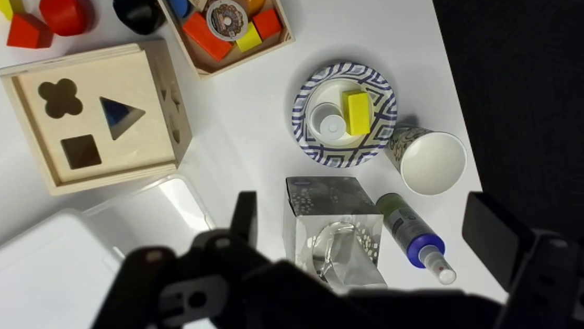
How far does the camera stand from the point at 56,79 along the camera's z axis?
39.8cm

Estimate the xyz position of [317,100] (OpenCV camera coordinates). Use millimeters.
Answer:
(38, -94, 563)

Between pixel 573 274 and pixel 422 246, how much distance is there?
0.431 m

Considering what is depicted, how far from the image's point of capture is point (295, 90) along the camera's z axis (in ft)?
1.836

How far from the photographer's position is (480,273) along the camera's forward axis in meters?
0.709

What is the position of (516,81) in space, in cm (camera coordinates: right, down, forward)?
(79.1, -29.2, 136.8)

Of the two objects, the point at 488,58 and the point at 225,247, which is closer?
the point at 225,247

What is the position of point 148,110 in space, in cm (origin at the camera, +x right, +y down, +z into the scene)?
(-15.8, -5.9, 42.0)

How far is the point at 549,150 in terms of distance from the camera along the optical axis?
1465mm

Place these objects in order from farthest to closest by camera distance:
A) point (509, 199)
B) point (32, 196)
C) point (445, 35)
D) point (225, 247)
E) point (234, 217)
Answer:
point (509, 199), point (445, 35), point (32, 196), point (234, 217), point (225, 247)

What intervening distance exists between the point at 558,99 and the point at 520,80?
169 millimetres

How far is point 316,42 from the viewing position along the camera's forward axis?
54.1 cm

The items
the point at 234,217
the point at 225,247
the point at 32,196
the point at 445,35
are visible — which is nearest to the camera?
the point at 225,247

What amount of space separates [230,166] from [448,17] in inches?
41.38

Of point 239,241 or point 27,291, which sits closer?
point 239,241

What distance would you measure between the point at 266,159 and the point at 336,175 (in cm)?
11.5

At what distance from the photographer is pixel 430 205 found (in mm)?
649

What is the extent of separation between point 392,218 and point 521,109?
110.4 centimetres

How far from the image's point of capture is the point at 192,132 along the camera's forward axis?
1.841ft

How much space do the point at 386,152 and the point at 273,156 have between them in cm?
17.3

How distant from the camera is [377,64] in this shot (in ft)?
1.843

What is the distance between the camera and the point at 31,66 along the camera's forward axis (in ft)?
1.268

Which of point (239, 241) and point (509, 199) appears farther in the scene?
point (509, 199)
